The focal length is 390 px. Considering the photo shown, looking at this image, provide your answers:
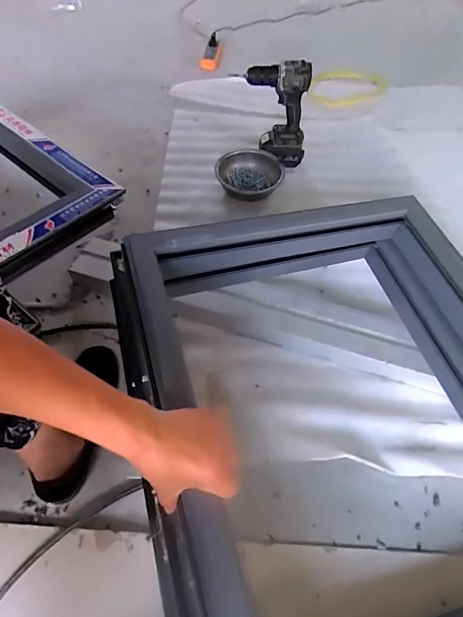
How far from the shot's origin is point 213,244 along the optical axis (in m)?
0.633

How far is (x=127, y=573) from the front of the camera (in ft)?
1.877

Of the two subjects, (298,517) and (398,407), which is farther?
(398,407)

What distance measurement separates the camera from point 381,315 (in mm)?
826

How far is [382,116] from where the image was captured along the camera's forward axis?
119.5 cm

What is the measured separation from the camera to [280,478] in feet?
2.101

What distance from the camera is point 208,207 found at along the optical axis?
1.040 m

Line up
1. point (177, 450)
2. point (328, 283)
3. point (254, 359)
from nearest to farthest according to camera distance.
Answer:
1. point (177, 450)
2. point (254, 359)
3. point (328, 283)

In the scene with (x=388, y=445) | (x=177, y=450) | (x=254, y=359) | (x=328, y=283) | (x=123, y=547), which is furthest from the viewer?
(x=328, y=283)

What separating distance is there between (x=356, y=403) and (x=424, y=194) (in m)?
0.626

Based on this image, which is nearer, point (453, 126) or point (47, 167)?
point (47, 167)

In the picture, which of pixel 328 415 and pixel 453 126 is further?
pixel 453 126

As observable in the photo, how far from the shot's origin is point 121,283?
66.2 centimetres

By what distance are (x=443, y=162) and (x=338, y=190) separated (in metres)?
0.323

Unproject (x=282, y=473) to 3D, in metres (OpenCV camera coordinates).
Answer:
(0.083, 0.270, 0.642)

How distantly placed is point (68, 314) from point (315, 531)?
623 millimetres

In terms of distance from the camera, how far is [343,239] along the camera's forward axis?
2.387ft

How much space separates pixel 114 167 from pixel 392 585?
3.793 ft

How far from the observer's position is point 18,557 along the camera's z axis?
565 mm

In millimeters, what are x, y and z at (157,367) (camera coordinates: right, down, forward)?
(-106, 85, 561)

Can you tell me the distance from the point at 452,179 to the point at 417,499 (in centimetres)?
83.5

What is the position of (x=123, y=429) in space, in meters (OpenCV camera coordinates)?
(-0.097, 0.109, 0.353)

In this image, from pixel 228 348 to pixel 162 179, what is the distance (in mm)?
559
